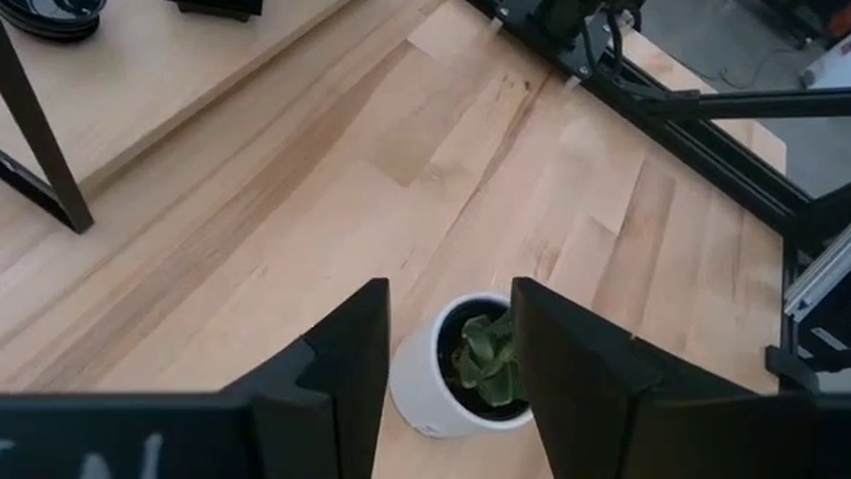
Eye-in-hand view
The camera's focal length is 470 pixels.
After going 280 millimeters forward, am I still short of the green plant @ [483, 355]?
No.

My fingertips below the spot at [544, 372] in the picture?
No.

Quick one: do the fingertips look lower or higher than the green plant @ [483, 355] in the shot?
In the shot, the fingertips appear higher than the green plant @ [483, 355].

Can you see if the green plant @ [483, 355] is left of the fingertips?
No.

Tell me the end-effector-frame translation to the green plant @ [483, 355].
In the tool frame, the offset from the fingertips to the green plant @ [483, 355] is 2.8 centimeters right, 9.6 centimeters down and 11.3 centimeters forward.

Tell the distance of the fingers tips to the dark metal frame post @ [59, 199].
The distance from the fingertips to the dark metal frame post @ [59, 199] is 23.6 centimeters.

